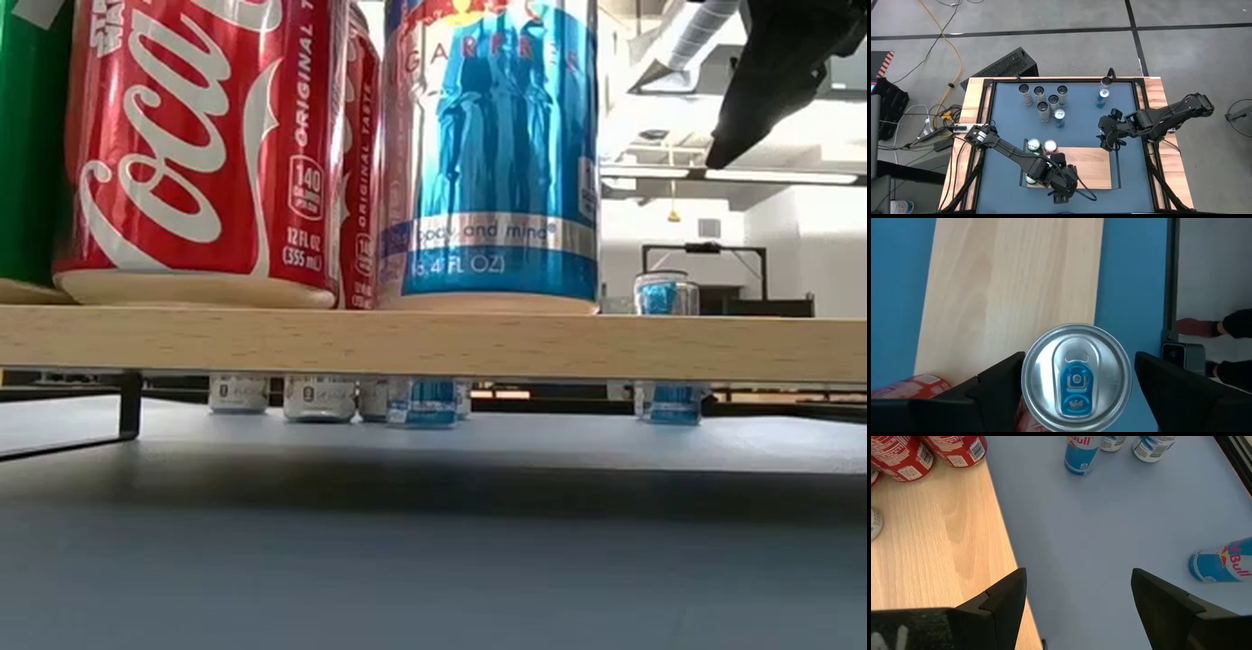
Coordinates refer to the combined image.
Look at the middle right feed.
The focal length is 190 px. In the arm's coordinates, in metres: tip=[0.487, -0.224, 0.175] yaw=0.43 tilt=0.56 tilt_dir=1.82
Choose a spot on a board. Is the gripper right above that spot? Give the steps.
Board: pixel (1014, 288)
Where the gripper would land: (1081, 359)
Offset right in the picture ~ -0.056 m
Offset up in the picture ~ 0.082 m
Picture right, in the arm's axes = (cos(yaw), sin(yaw)) = (cos(0.43), sin(0.43)) = (0.909, 0.417)
Picture up, in the arm's axes = (-sin(yaw), cos(yaw)) = (-0.417, 0.909)
Move = offset right * picture right + offset up * picture up = -0.056 * (0.909, 0.417) + 0.082 * (-0.417, 0.909) = (-0.085, 0.051) m
Goal = tip + move = (0.487, -0.224) + (-0.085, 0.051) = (0.402, -0.173) m
Length of the move = sqrt((-0.085)**2 + 0.051**2) = 0.099 m
Lined up (within 0.02 m)? 0.099 >= 0.02, so no
